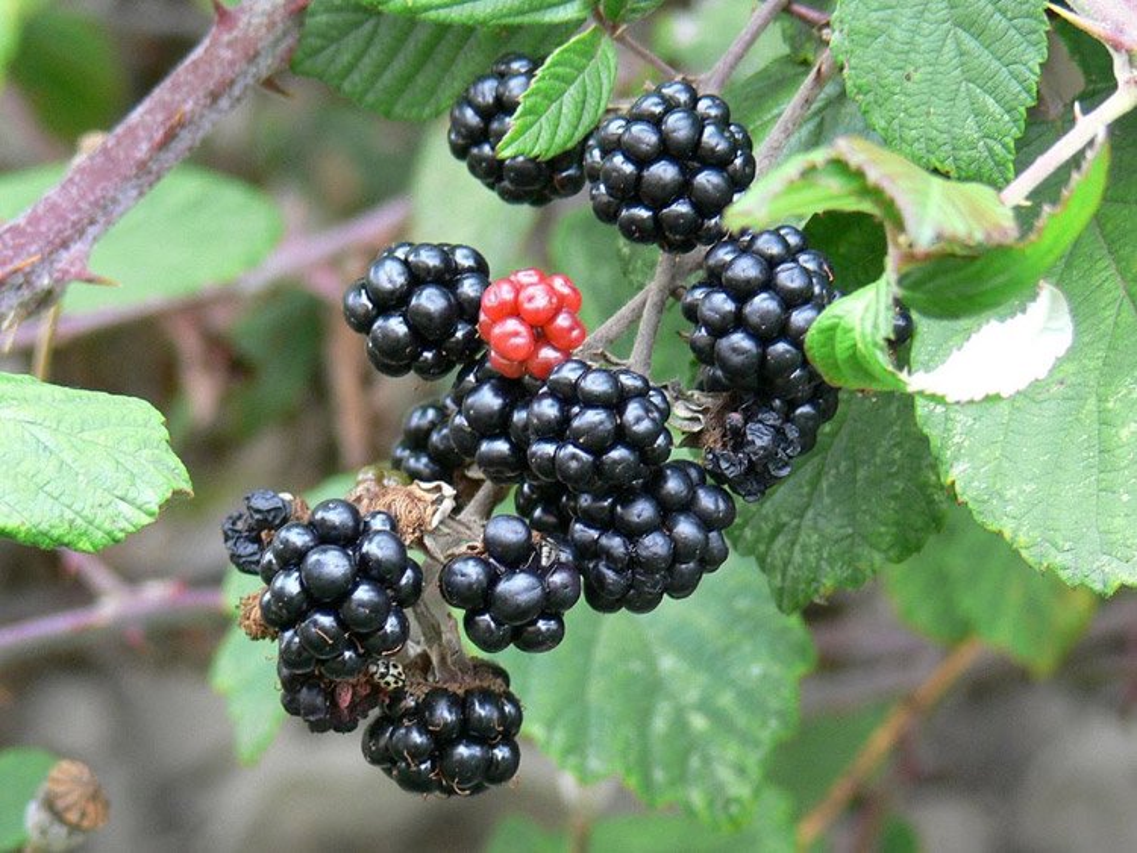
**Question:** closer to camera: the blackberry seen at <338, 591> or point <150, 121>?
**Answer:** The blackberry seen at <338, 591>.

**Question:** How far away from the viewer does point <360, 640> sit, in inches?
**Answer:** 9.0 in.

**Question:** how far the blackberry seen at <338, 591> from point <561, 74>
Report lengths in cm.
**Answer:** 7.0 cm.

